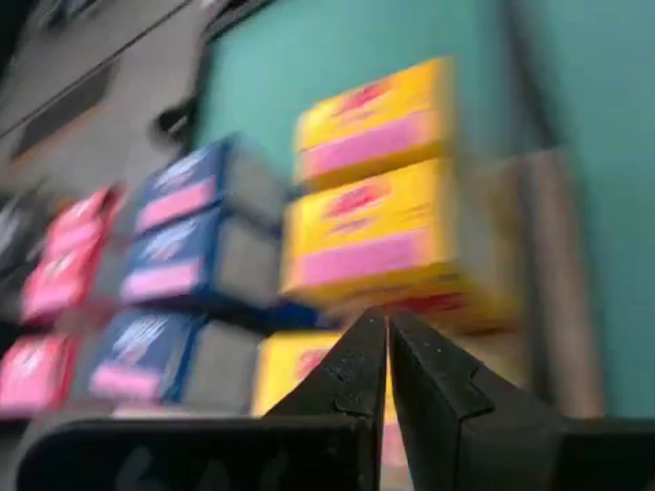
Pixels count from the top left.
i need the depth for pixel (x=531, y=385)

223 millimeters

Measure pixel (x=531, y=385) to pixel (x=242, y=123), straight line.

444 millimeters

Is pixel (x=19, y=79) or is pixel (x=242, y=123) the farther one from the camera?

Pixel (x=19, y=79)

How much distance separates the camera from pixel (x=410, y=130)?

169 millimeters

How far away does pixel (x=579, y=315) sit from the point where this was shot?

223 millimeters

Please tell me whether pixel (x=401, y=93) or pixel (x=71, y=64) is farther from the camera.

Pixel (x=71, y=64)

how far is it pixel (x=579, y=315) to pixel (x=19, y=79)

5609 millimeters

